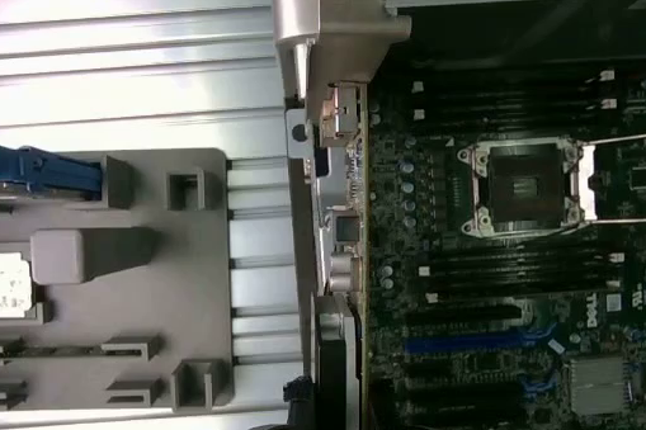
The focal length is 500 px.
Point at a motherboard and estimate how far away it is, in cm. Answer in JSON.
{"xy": [534, 221], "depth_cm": 38.3}
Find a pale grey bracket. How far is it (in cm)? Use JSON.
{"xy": [196, 381], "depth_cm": 38.7}
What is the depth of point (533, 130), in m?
0.380
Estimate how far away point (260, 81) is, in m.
0.396
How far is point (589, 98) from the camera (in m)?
0.376
